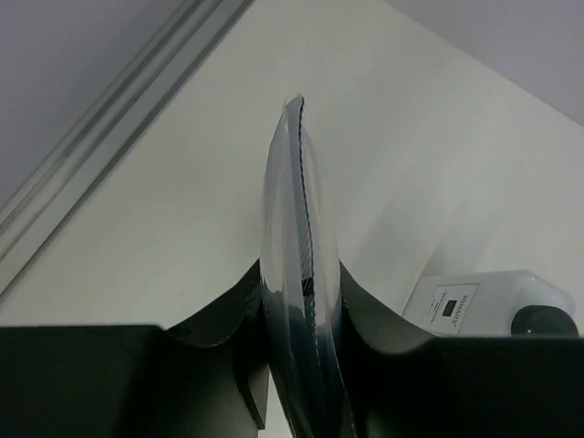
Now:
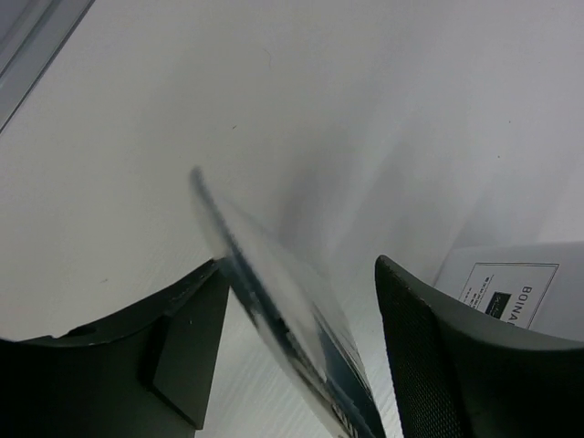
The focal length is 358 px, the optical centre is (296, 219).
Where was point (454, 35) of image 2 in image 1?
[422, 137]
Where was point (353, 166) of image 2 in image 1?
[357, 220]
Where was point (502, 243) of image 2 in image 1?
[451, 274]
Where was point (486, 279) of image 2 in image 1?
[443, 294]
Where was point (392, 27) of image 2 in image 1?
[383, 129]
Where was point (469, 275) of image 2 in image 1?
[433, 292]
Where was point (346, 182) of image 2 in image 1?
[352, 230]
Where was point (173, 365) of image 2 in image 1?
on the gripper
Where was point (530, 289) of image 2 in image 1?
[466, 296]
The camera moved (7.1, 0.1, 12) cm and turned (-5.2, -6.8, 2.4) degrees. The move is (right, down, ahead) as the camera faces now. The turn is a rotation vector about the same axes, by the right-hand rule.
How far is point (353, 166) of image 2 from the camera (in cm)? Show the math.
In image 1: (357, 220)
Lens distortion: small
Corrected for the turn = (357, 220) rotated by (5.2, 6.8, -2.4) degrees = (402, 183)
Disparity in x = 402 - 353 = 49 px
Pixels from centre = 402 - 296 = 106 px
Depth = (focal length * move right - pixels from centre * move ahead) / disparity = (358 * 7.1 - 106 * 12) / 49 = (2541.8 - 1272) / 49 = 1269.8 / 49 = 25.9 cm
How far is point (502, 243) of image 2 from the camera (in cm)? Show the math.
In image 1: (451, 274)
Lens distortion: small
Corrected for the turn = (451, 274) rotated by (5.2, 6.8, -2.4) degrees = (504, 236)
Disparity in y = 236 - 243 = -7 px, too small to triangulate
Estimated depth ≈ 25.8 cm
